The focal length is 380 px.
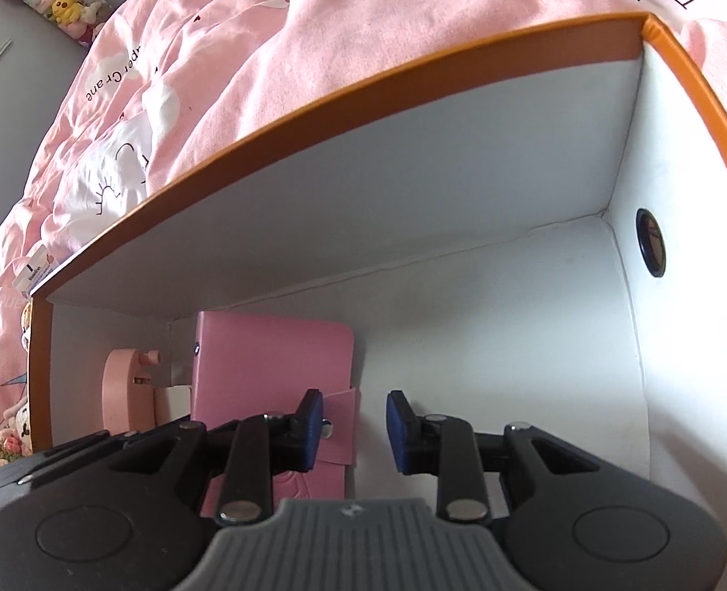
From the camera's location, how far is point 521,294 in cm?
16.2

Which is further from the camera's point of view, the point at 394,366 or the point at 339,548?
the point at 394,366

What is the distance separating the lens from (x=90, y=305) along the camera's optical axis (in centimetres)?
19.8

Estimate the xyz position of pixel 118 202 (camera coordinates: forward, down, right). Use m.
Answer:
(0.318, -0.095, -0.242)

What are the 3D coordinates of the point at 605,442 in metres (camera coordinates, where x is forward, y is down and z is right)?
(0.131, 0.061, 0.103)

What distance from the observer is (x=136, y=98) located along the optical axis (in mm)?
411

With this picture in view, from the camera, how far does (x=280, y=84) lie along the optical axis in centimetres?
18.4

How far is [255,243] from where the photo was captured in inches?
5.94

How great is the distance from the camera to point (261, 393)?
151mm

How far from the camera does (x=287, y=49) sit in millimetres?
185

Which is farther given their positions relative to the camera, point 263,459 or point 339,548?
point 263,459

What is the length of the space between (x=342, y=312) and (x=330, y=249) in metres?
0.044

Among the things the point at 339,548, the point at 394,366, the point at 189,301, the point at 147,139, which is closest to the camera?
the point at 339,548

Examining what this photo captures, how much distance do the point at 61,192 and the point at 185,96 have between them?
24.5 centimetres

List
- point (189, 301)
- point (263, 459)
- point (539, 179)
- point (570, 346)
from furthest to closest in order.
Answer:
1. point (189, 301)
2. point (570, 346)
3. point (539, 179)
4. point (263, 459)

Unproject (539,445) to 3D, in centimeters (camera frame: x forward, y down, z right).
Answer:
(7.8, 3.5, 4.1)

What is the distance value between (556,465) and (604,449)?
0.089m

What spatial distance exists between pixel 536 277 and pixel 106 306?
24.8 centimetres

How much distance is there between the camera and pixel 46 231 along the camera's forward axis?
0.336 m

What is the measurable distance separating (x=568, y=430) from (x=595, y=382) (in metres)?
0.023

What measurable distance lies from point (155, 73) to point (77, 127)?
10.15 inches

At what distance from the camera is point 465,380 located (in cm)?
16.6

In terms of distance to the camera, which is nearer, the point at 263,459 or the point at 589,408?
the point at 263,459
